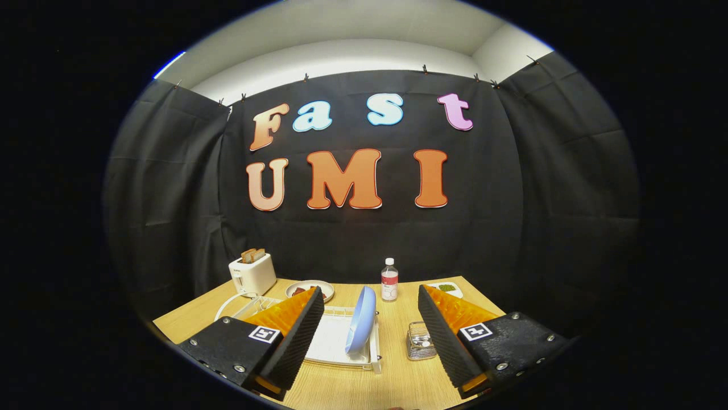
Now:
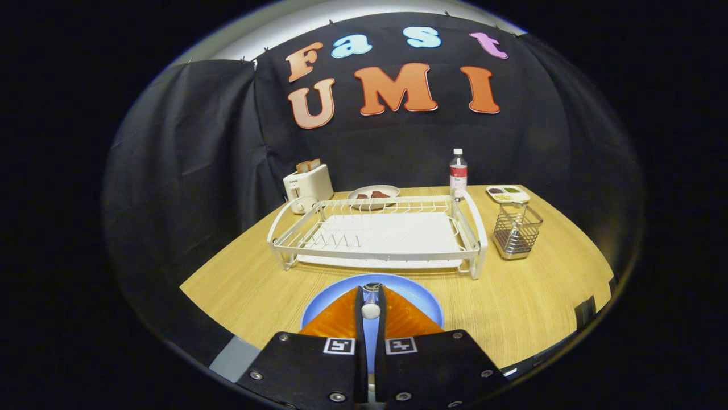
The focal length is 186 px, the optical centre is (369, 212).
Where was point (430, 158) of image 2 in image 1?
[369, 256]
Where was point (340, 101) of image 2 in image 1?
[290, 187]
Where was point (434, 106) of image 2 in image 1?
[378, 203]
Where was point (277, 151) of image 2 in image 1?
[231, 223]
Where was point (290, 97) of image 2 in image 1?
[248, 169]
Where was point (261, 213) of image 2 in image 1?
[213, 282]
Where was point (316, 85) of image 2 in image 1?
[271, 163]
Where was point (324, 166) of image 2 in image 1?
[268, 257]
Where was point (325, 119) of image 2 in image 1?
[275, 205]
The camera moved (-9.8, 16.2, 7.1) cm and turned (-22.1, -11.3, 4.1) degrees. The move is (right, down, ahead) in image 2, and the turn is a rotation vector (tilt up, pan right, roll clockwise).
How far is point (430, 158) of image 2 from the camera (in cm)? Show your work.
In image 1: (369, 256)
Lens distortion: too large to triangulate
Depth ~ 75.4 cm
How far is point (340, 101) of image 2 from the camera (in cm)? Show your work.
In image 1: (290, 187)
Lens distortion: too large to triangulate
Depth ~ 70.7 cm
